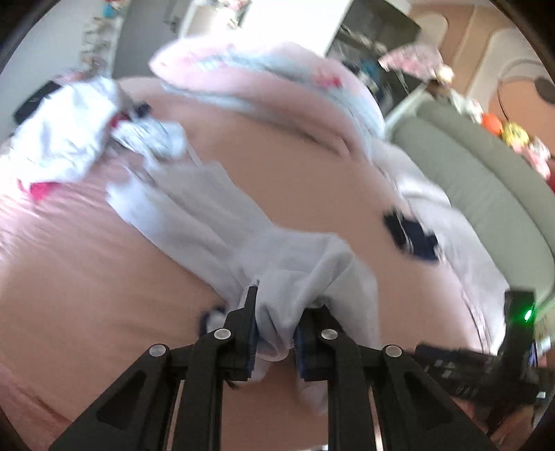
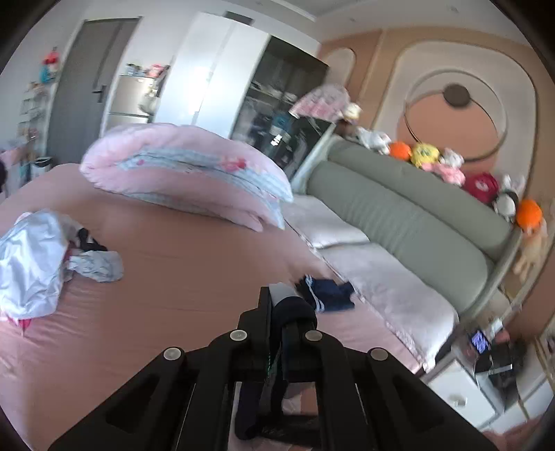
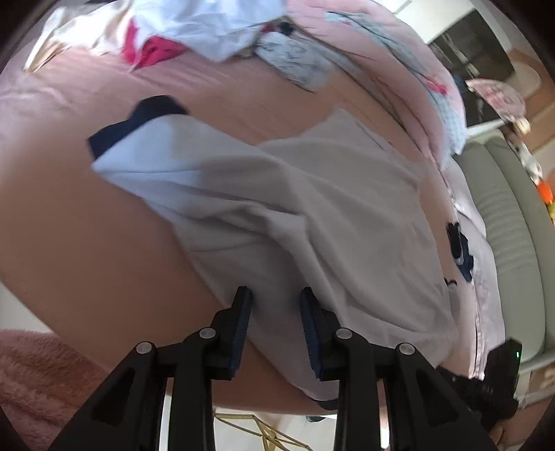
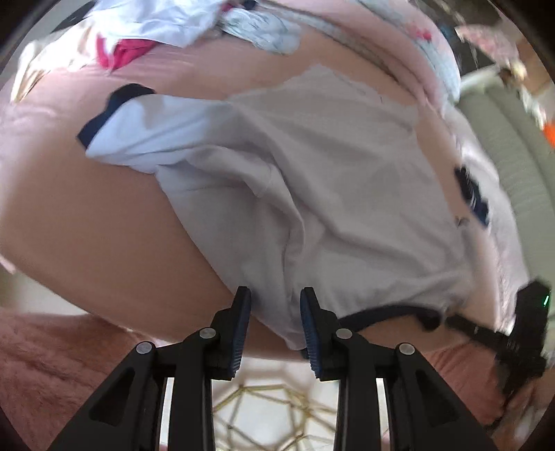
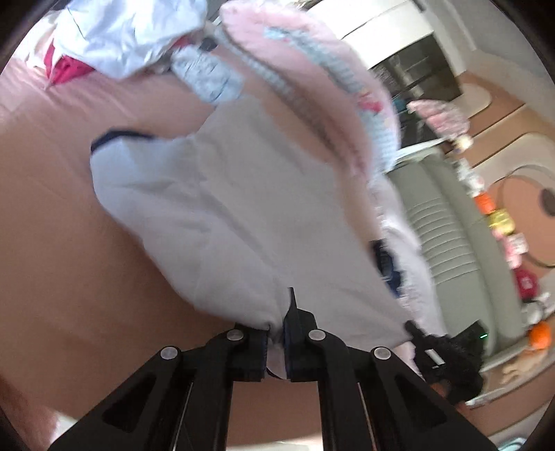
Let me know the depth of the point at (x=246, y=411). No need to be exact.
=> 5 inches.
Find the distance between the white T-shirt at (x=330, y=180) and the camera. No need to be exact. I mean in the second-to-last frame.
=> 7 inches.
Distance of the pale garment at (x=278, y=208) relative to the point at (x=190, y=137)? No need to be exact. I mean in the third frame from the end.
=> 3 inches.
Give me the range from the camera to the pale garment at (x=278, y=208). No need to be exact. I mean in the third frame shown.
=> 6 inches.
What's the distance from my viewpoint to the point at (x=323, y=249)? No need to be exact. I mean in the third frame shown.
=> 6 inches.
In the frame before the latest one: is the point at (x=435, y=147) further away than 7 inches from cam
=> Yes.
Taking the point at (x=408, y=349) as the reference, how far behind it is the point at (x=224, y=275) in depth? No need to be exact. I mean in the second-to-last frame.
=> 3 inches.
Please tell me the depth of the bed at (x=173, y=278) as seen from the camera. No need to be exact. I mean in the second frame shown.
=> 19 inches.
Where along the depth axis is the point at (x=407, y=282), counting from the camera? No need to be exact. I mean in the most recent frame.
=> 26 inches.
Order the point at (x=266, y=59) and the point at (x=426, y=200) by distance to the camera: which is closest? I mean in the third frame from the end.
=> The point at (x=266, y=59).
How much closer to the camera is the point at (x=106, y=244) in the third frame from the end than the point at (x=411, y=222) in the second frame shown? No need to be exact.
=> 33 inches.
